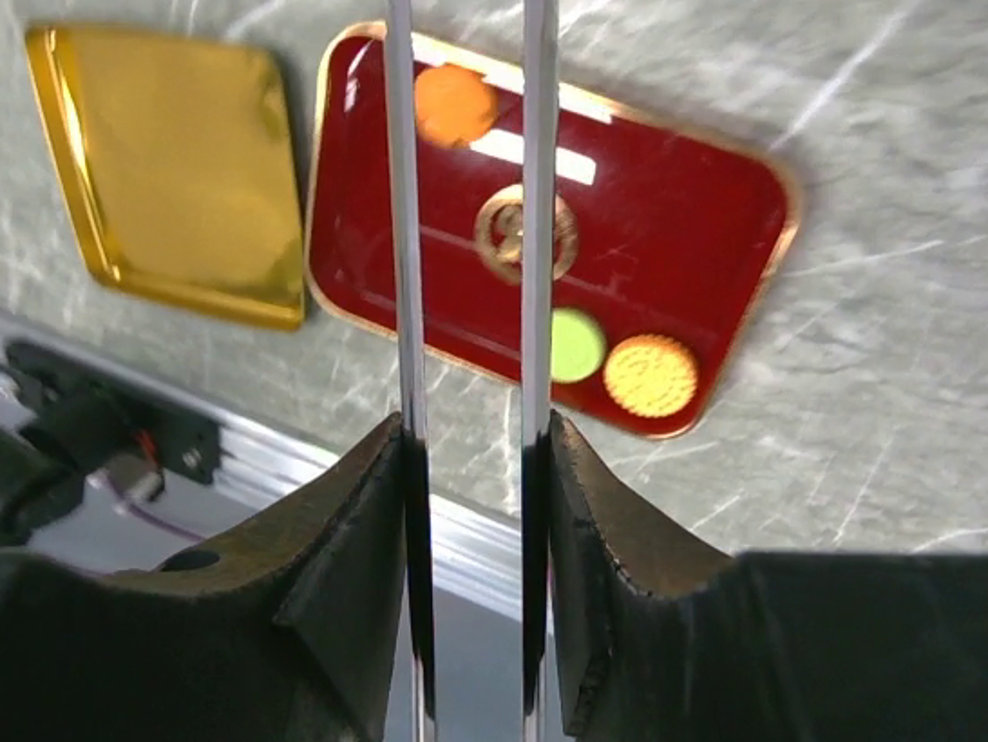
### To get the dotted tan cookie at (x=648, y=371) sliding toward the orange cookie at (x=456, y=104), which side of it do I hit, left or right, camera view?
right

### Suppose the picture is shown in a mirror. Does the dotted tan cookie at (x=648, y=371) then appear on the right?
no

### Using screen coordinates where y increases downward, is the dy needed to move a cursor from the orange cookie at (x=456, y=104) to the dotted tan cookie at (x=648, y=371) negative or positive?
positive

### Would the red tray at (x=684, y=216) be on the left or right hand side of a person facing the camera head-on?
left

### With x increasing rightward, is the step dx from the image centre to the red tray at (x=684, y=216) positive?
yes

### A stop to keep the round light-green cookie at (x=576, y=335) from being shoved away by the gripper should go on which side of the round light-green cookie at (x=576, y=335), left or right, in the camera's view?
right

